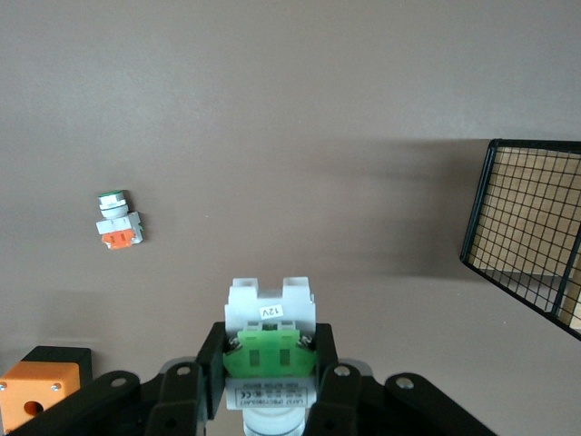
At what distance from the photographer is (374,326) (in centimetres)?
47.1

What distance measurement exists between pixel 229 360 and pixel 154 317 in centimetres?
35.0

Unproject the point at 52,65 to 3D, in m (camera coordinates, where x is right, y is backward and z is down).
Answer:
(-0.256, -0.370, -0.166)

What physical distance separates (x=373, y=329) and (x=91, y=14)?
49.1cm

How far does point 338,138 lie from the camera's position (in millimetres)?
406

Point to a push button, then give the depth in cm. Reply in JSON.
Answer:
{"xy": [271, 351], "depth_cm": 14.1}

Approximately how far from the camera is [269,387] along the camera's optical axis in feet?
0.47

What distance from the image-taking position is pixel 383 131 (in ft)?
1.34

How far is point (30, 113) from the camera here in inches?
14.98

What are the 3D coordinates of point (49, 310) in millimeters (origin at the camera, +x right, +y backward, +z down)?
(-307, -439, 111)

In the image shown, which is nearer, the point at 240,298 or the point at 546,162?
the point at 240,298

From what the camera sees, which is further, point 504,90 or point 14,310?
point 14,310

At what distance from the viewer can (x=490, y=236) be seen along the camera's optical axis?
42.5cm

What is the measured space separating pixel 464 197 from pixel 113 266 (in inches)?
17.36

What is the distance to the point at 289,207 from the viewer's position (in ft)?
1.39

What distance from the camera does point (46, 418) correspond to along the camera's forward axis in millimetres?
93

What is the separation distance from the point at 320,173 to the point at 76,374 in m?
0.38

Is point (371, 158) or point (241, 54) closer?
point (241, 54)
